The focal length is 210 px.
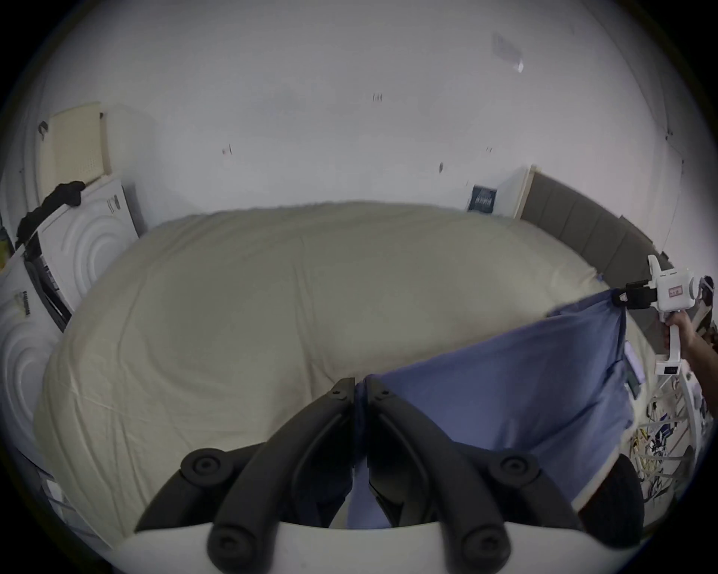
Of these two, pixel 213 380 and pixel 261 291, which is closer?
pixel 213 380

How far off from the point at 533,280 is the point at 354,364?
57.4 cm

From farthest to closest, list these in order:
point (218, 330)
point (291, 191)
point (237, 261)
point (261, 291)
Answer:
point (291, 191) > point (237, 261) > point (261, 291) > point (218, 330)

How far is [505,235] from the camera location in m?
0.72

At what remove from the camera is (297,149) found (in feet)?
2.45

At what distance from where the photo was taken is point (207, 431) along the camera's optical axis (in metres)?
0.19

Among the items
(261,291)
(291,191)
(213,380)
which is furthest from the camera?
(291,191)

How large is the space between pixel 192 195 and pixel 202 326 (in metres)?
0.86

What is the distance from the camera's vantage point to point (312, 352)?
30.8 cm

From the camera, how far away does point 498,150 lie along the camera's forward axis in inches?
32.09

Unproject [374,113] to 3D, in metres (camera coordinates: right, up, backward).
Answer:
(0.063, 0.728, -0.688)

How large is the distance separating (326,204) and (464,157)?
2.374 ft

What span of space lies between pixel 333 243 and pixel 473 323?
15.54 inches

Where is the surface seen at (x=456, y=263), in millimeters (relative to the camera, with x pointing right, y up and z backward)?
(254, 64, -520)

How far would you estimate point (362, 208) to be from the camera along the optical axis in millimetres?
794

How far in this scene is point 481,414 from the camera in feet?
0.67

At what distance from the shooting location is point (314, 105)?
0.64 metres

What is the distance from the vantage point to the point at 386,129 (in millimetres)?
740

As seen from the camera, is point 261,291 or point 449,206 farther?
point 449,206

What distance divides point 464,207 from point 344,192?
656 millimetres

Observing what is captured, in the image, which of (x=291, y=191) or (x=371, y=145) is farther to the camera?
(x=291, y=191)

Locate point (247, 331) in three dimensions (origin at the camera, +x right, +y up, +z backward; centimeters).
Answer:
(-19.0, -7.4, -32.6)

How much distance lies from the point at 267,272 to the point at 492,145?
119.2 centimetres
